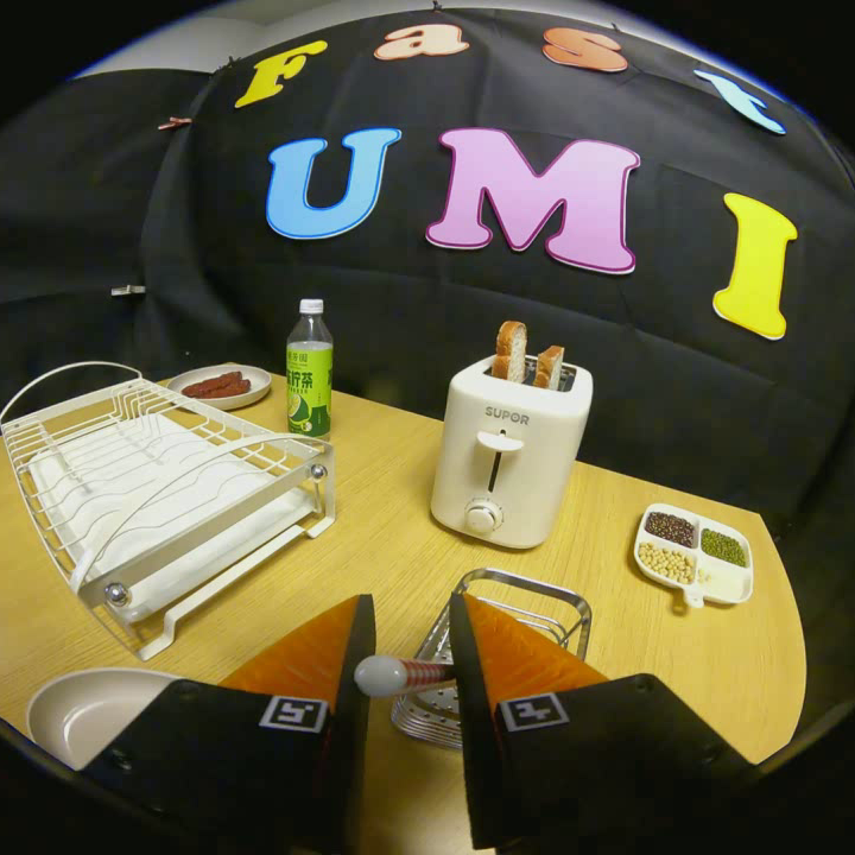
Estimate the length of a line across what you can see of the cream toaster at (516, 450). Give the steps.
Actual span ~ 11.2 cm
Endpoints: (443, 434), (573, 463)
Span in the image = sqrt((573 - 443)**2 + (463 - 434)**2) = 133 px
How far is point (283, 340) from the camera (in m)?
0.740
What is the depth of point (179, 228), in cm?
71.5
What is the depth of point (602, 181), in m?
0.418
